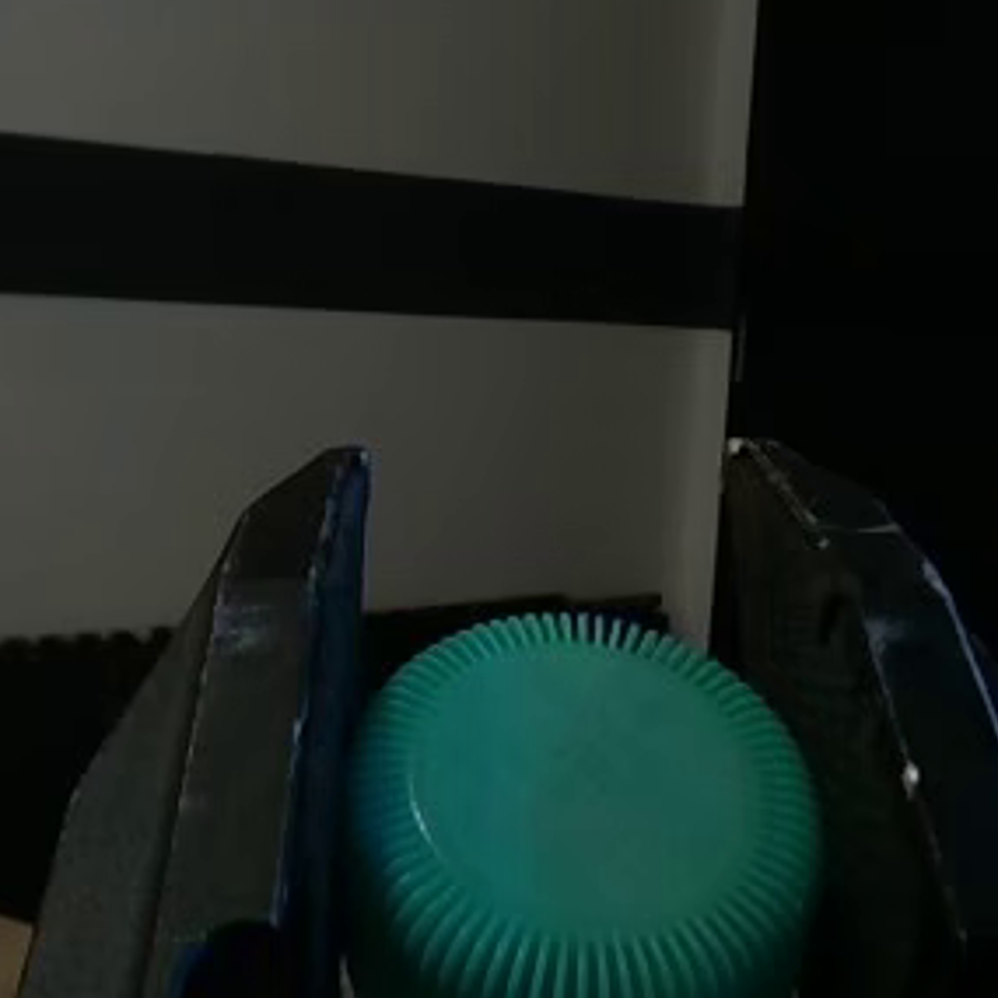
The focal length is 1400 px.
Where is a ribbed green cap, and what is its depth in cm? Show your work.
Position in the image: (583, 842)
Edges: (348, 884), (814, 884)
Size in the image = 814 - 348 = 466 px
Physical size ≈ 2.5 cm
Depth = focal length * physical size / size in the image = 1400 * 2.5 / 466 = 7.5 cm
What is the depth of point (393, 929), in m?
0.074
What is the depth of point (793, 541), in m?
0.090
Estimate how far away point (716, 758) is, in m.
0.080
